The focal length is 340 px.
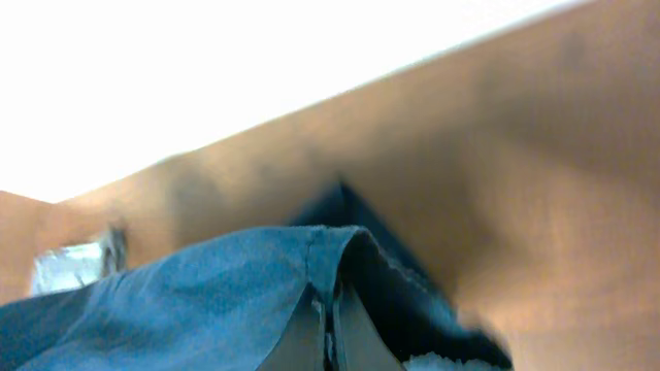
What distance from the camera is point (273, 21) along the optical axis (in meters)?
0.39

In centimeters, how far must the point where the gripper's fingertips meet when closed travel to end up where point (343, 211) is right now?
34.0

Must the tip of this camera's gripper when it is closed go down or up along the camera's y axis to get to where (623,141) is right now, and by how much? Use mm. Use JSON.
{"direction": "up", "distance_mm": 75}

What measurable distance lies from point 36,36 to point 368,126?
0.42 metres

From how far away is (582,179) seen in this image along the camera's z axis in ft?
1.05

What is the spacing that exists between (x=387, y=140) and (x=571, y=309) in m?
0.26

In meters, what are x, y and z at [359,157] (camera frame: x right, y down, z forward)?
(0.044, -0.036, 0.452)

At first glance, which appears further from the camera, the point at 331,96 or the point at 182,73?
the point at 331,96

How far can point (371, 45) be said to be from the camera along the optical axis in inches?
17.01

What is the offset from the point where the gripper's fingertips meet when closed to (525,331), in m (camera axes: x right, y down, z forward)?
(0.182, 0.100, 0.208)

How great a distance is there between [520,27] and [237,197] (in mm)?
453

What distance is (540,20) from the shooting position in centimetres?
39.0

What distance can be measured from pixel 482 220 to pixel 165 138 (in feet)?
1.78

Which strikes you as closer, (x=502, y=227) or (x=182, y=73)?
(x=502, y=227)

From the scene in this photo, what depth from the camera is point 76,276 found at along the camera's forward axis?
640 millimetres

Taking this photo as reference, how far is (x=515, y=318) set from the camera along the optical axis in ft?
1.02

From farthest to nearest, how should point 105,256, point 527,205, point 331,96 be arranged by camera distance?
point 105,256, point 331,96, point 527,205

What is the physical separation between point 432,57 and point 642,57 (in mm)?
213

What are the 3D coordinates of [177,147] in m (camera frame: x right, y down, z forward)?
(-0.288, -0.070, 0.643)

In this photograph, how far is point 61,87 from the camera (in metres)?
0.48

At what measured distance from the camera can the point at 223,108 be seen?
1.753 ft

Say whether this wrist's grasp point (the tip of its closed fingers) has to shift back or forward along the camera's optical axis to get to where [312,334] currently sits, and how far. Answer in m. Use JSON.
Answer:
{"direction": "back", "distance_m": 0.031}

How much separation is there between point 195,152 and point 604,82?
0.61 m

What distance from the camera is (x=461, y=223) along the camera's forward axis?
36.1cm

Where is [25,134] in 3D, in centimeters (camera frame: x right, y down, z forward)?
(-53.9, -8.9, 59.1)

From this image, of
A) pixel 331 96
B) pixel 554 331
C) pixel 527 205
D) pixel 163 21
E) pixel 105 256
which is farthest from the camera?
pixel 105 256
